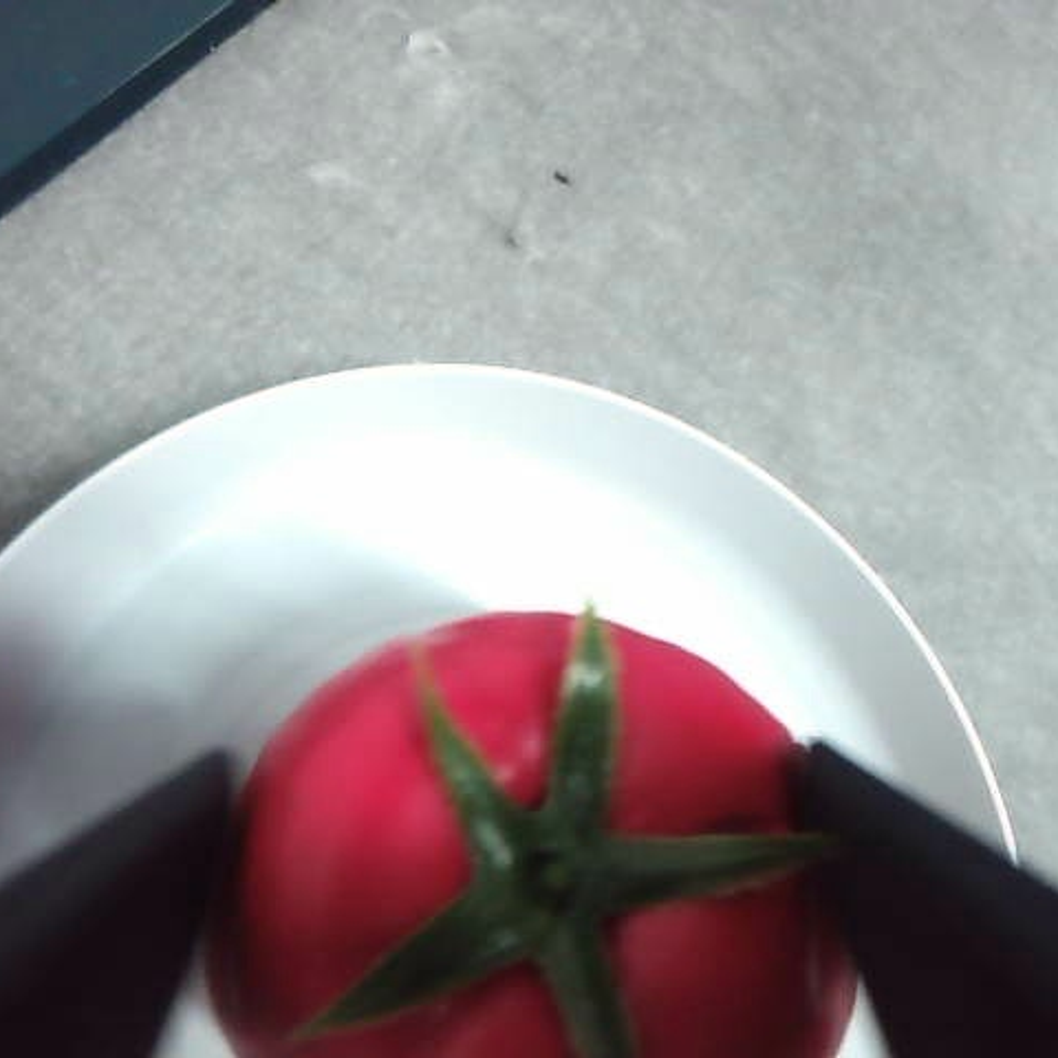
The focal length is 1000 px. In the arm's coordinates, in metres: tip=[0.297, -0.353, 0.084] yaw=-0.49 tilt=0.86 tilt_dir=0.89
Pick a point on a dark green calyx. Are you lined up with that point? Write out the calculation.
Dark green calyx: at (554, 860)
Going straight down, the gripper lands at: (529, 770)
Error right in the image ≈ -0.001 m
Error up in the image ≈ -0.013 m
Image right, in the arm's axes = (cos(yaw), sin(yaw)) = (cos(-0.49), sin(-0.49)) = (0.882, -0.471)
Image up, in the arm's axes = (-sin(yaw), cos(yaw)) = (0.471, 0.882)
Move = error right * image right + error up * image up = -0.001 * (0.882, -0.471) + (-0.013) * (0.471, 0.882) = (-0.007, -0.011) m
New position = tip + move = (0.297, -0.353) + (-0.007, -0.011) = (0.290, -0.364) m
Distance to move = sqrt((-0.007)^2 + (-0.011)^2) = 0.013 m
Lined up (within 0.02 m)? 0.013 < 0.02, so yes
